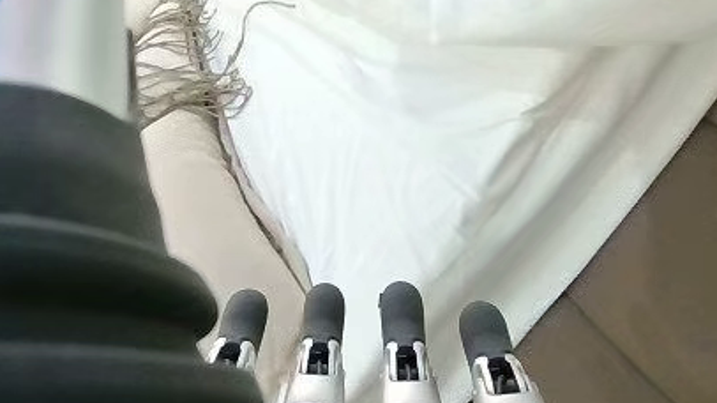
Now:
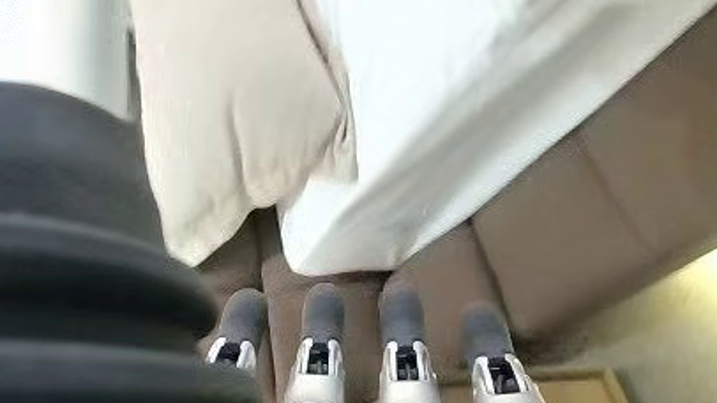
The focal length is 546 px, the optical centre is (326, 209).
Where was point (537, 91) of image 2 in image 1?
[521, 257]
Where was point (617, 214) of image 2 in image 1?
[652, 383]
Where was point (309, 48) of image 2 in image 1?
[262, 242]
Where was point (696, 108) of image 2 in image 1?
[699, 253]
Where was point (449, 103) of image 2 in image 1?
[430, 284]
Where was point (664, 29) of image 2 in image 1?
[634, 177]
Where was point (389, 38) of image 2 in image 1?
[347, 223]
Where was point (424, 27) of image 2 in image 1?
[383, 208]
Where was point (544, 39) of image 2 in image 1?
[516, 205]
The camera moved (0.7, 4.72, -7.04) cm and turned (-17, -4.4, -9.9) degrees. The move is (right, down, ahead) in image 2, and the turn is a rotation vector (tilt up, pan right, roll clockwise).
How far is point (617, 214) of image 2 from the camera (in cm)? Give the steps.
Match in image 1: (652, 383)
Lens distortion: too large to triangulate
Depth by eye ≈ 54.8 cm
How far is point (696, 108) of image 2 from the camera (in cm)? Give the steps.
Match in image 1: (699, 253)
Lens distortion: too large to triangulate
Depth by eye ≈ 49.1 cm
